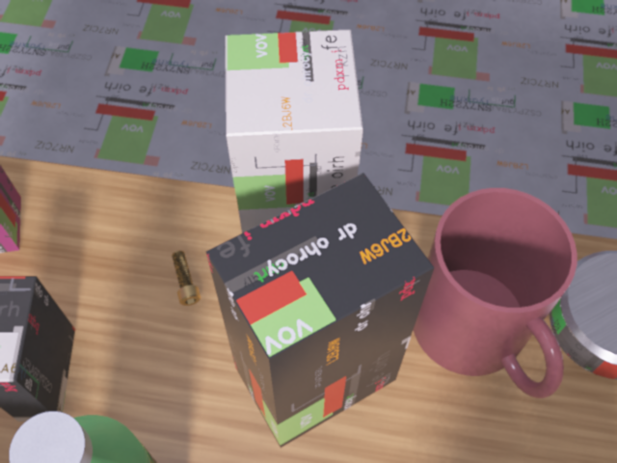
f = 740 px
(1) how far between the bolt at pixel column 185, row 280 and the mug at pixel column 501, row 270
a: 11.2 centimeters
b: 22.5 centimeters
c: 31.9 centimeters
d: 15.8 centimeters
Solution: b
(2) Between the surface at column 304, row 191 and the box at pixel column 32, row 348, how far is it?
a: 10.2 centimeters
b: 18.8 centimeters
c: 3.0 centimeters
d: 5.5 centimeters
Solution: b
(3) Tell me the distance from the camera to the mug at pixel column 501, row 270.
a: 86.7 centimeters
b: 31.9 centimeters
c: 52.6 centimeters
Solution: c
